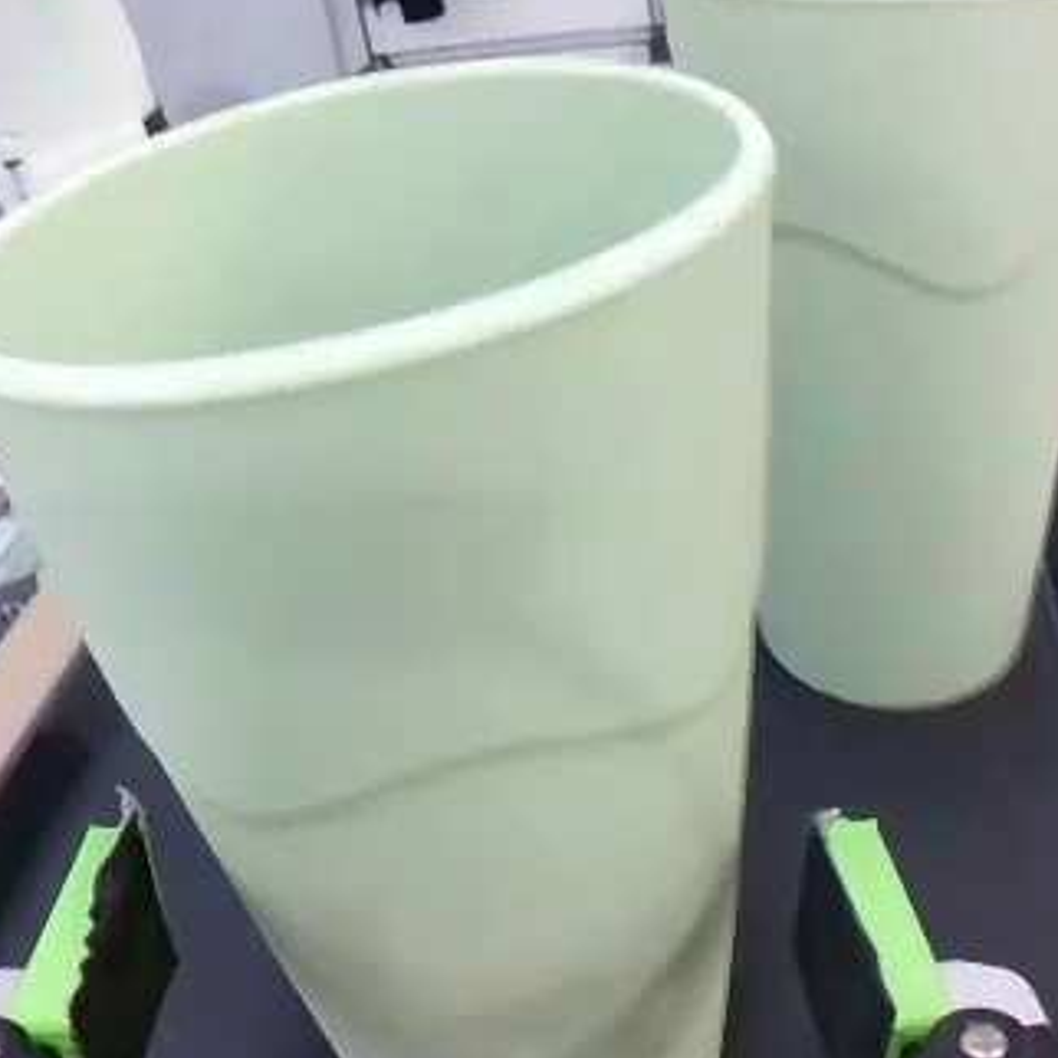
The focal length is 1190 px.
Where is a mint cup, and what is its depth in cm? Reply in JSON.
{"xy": [366, 389], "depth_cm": 8.4}
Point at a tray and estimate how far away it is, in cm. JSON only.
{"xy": [1030, 803], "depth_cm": 22.4}
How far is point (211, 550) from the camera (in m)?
0.09
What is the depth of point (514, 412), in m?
0.09
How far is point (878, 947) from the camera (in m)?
0.11
